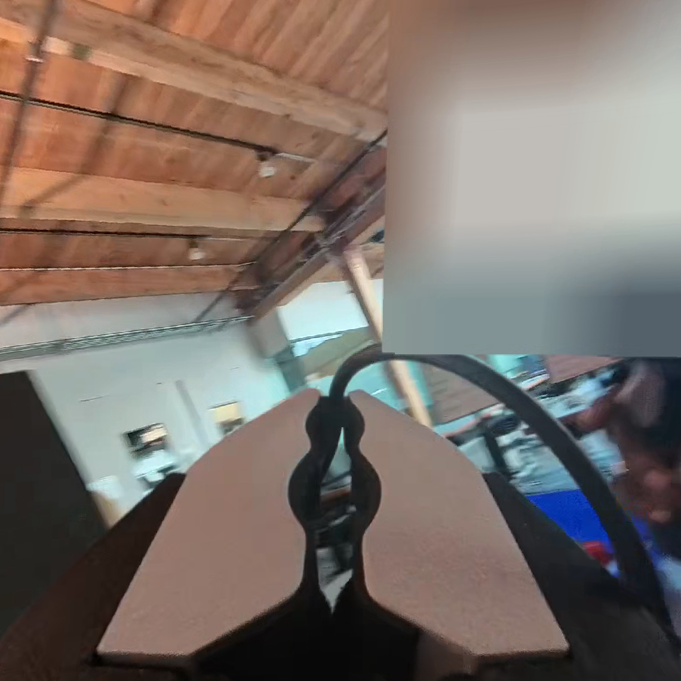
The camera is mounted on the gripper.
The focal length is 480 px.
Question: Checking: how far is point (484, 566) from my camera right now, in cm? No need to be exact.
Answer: around 7 cm

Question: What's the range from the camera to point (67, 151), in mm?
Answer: around 3471 mm

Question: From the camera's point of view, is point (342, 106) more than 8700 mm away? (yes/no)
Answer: no

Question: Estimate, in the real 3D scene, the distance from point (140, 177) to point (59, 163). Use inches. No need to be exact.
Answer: around 24 in

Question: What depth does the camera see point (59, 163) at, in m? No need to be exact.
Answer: around 3.52 m

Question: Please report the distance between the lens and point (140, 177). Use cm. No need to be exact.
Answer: around 401 cm

